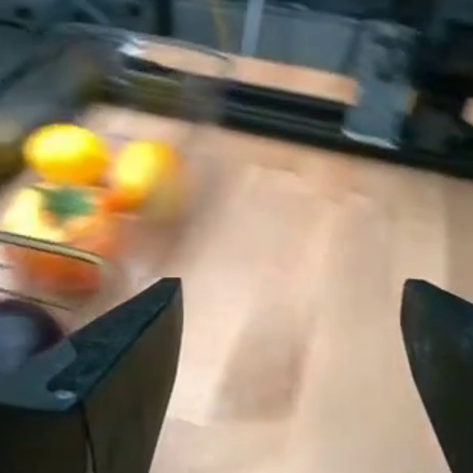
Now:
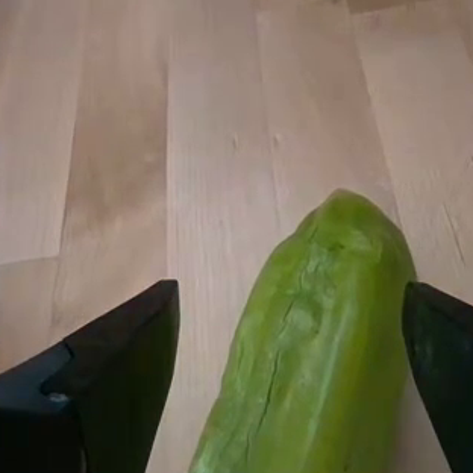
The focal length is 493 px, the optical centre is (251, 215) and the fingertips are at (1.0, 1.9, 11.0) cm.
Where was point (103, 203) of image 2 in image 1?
[243, 403]
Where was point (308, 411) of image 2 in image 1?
out of view
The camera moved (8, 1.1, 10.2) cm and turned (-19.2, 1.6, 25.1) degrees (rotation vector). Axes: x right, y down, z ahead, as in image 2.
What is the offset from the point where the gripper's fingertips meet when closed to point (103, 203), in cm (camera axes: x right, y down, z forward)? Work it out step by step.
In image 1: (243, 403)
Lens distortion: small
Without the rotation = (243, 403) rotated by (19.2, -1.6, -25.1) degrees = (271, 224)
Parallax in x = 271 - 103 = 168 px
Pixels from centre = 271 - 251 = 20 px
Depth = (focal length * move right - pixels from centre * move ahead) / parallax = (493 * 8 - 20 * 10.2) / 168 = (3944 - 204) / 168 = 3740 / 168 = 22.3 cm
Right of the camera = (x - centre x) * depth / focal length = (103 - 251) * 22.3 / 493 = -6.7 cm
Down from the camera = (y - centre y) * depth / focal length = (203 - 215) * 22.3 / 493 = -0.5 cm
Offset = (right, down, depth) - fingertips = (-6.7, -0.5, 22.3) - (1.0, 1.9, 11.0) = (-7.7, -2.4, 11.3) cm
Between the fingers? no
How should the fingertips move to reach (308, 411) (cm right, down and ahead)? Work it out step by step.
In image 1: out of view, so can't triangulate
Depth by eye ~ 11.9 cm
Right of the camera = (x - centre x) * depth / focal length = (308 - 251) * 11.9 / 493 = 1.4 cm
Down from the camera = (y - centre y) * depth / focal length = (411 - 215) * 11.9 / 493 = 4.7 cm
Offset = (right, down, depth) - fingertips = (1.4, 4.7, 11.9) - (1.0, 1.9, 11.0) = (0.4, 2.8, 0.9) cm
Between the fingers? no
